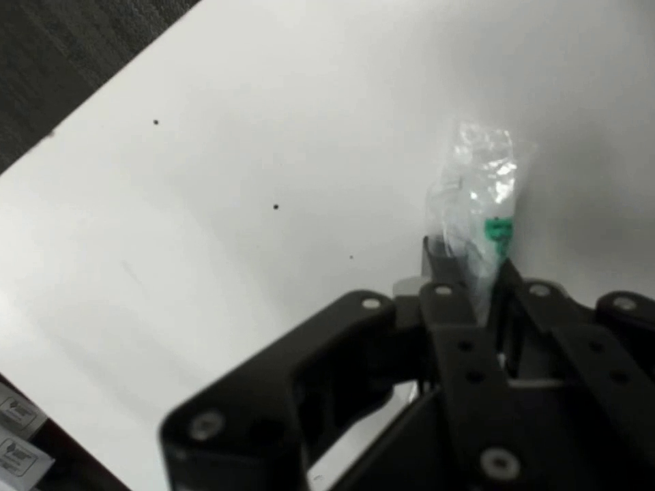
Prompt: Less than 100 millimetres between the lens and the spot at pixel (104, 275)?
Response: No

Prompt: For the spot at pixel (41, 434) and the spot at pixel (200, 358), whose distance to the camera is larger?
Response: The spot at pixel (41, 434)

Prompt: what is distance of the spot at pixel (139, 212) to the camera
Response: 180 millimetres

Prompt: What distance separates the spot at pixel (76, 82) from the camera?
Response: 995 millimetres

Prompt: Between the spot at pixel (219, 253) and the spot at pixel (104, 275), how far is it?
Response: 44 millimetres

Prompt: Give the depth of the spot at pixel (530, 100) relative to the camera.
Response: 150 millimetres

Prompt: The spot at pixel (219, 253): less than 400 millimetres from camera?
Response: Yes

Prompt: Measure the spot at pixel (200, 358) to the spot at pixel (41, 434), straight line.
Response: 492 millimetres

